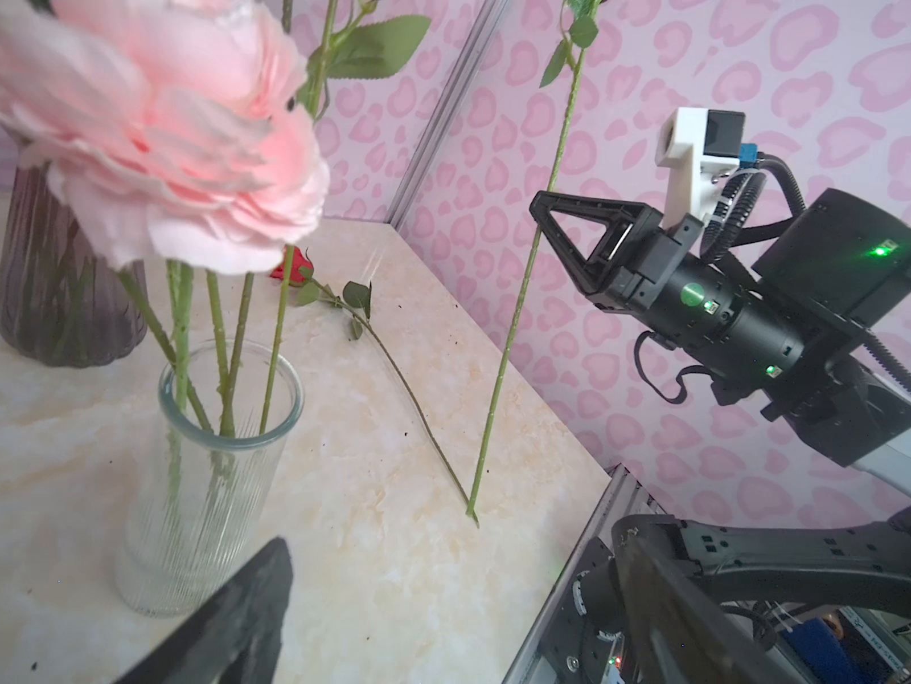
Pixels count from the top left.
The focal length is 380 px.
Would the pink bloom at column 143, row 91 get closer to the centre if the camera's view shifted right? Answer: No
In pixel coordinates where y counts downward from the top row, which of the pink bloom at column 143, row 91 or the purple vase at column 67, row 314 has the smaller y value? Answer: The pink bloom
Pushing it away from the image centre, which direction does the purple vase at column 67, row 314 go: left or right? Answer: Left
